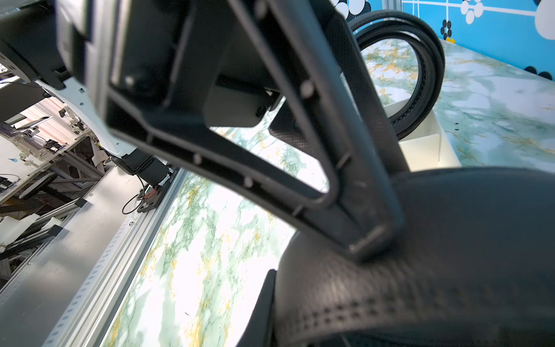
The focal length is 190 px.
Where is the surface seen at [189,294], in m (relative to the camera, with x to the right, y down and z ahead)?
(-0.140, 0.163, 0.273)

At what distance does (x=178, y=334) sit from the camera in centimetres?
24.4

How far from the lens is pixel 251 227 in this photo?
305 millimetres

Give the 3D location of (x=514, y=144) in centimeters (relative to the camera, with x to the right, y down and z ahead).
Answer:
(26.6, -2.8, 22.8)

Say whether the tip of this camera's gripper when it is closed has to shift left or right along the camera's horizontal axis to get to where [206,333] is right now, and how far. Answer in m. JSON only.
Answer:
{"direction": "left", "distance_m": 0.098}

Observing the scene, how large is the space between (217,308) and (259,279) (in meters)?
0.061

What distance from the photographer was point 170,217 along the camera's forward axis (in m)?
0.422

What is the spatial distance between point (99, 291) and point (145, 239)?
0.331ft

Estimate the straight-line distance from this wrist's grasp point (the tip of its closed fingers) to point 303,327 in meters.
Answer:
0.048

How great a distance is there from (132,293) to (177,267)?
0.092 metres

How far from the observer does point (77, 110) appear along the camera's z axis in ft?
1.135

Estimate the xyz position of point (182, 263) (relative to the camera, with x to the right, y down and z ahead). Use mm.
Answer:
(-172, 142, 314)

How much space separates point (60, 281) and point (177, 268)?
379mm

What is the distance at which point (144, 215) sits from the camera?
0.475 meters

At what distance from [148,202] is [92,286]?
0.177 m

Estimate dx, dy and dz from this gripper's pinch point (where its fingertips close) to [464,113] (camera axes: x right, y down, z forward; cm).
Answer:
(25.6, -12.7, 18.7)

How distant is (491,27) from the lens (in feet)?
1.091

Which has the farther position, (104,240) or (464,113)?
(104,240)

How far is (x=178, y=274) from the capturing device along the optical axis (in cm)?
30.3

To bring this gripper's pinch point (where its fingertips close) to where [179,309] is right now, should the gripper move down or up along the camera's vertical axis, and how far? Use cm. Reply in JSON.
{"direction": "down", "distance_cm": 12.7}

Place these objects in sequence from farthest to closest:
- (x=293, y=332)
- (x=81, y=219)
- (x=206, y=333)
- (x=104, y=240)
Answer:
(x=81, y=219)
(x=104, y=240)
(x=206, y=333)
(x=293, y=332)

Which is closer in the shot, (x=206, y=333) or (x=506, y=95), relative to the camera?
(x=206, y=333)

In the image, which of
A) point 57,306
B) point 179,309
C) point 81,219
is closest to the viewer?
point 179,309

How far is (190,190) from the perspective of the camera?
45.8cm

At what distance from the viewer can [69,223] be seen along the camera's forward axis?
651 mm

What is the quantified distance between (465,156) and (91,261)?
2.412ft

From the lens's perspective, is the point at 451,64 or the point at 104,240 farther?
the point at 104,240
